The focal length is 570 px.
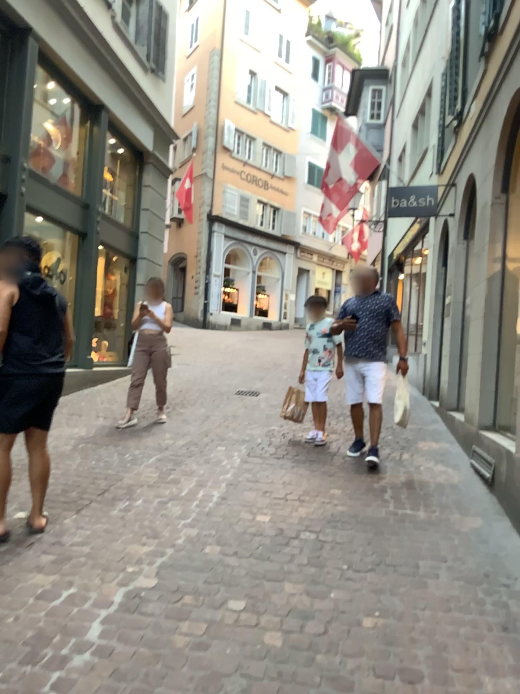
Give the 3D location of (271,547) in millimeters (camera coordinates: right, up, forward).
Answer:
(63, -1111, 3064)

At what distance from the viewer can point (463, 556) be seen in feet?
10.0

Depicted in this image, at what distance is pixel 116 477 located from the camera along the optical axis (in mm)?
4059

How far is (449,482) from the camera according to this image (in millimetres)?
4242

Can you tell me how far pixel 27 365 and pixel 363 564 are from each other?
6.69 ft

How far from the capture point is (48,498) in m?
3.63

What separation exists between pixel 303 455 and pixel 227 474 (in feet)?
2.78

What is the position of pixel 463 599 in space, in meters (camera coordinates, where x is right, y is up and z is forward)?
(0.92, -1.17, 2.60)

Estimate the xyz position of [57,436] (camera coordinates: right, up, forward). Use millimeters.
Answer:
(-1752, -840, 4973)

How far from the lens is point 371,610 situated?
2.46 meters

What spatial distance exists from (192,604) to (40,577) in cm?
75

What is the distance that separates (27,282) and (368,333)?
9.30 ft

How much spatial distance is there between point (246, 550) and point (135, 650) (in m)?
0.97

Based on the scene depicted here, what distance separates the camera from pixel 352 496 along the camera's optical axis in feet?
12.8

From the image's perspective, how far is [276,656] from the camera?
2.12 meters

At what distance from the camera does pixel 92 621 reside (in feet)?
7.57

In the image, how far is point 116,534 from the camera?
10.3 feet
